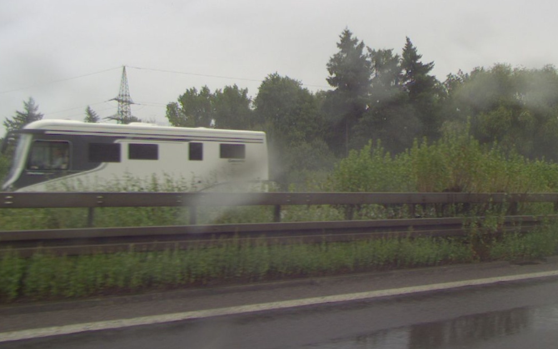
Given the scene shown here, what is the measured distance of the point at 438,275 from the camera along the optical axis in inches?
306

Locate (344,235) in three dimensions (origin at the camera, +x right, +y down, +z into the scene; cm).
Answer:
(101, 90, 833)

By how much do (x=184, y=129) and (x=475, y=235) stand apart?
12.7 m

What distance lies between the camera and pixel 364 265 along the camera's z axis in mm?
8285

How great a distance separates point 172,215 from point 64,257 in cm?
195

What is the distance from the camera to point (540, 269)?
8.46 metres

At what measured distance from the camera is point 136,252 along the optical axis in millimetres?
6997

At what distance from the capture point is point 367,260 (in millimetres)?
8280

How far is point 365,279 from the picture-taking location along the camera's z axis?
8.00 m

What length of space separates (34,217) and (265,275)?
336 centimetres

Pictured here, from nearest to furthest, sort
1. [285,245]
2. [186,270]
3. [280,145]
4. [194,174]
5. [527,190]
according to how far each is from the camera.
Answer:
[186,270] → [285,245] → [527,190] → [194,174] → [280,145]

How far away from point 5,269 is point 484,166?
8418 millimetres

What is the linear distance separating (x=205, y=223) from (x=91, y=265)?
1503 mm

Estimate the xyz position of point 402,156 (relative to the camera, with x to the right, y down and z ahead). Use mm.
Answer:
(2633, -362, 11540)

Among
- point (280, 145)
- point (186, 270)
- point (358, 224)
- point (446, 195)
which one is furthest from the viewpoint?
point (280, 145)

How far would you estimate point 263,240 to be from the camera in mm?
7531

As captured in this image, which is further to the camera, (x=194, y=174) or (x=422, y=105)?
(x=422, y=105)

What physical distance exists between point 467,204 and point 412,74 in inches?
2237

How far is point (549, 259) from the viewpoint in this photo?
968 centimetres

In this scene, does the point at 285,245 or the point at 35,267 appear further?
the point at 285,245

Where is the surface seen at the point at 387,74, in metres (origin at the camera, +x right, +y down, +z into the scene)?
(12.74, -11.29, 63.70)

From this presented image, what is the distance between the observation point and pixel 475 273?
8.09 meters

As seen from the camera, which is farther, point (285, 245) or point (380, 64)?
point (380, 64)
